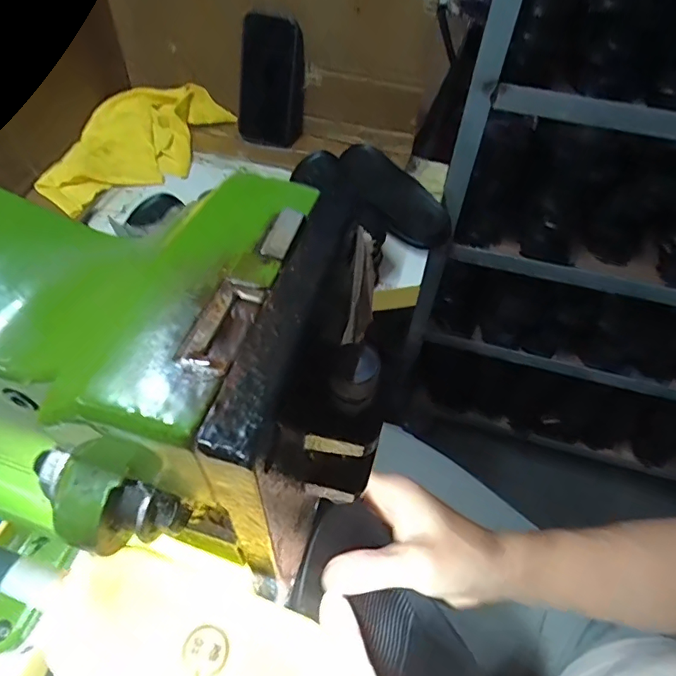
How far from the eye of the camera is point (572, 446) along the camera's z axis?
1137mm

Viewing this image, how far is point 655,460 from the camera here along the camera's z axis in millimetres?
1083

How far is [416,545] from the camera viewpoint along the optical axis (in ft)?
0.93

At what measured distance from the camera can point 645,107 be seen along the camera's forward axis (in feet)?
1.84

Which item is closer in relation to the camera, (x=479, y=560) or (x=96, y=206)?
(x=479, y=560)

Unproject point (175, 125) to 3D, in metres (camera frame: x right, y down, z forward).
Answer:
(-0.259, -0.338, 0.789)

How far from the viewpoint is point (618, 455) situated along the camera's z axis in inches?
43.70

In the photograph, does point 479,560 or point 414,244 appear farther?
point 414,244

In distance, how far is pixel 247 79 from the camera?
750mm

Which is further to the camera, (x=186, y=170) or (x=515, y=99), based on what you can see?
(x=186, y=170)

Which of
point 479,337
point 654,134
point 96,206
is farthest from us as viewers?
point 479,337

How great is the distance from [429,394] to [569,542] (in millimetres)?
862

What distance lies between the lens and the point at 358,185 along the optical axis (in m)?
0.66

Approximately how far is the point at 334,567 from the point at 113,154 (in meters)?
0.70

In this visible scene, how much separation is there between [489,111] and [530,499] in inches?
38.55

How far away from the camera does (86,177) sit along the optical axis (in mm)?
702

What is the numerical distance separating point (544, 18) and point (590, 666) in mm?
655

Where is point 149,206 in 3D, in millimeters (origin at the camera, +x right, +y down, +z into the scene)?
(-213, -149, 560)

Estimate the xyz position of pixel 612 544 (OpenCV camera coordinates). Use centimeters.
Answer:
(18.4, 13.8, 33.2)

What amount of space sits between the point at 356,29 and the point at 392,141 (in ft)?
0.53

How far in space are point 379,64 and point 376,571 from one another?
2.373 feet

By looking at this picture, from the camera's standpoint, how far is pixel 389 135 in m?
0.77

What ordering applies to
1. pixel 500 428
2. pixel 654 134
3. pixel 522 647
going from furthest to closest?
pixel 500 428 > pixel 654 134 > pixel 522 647
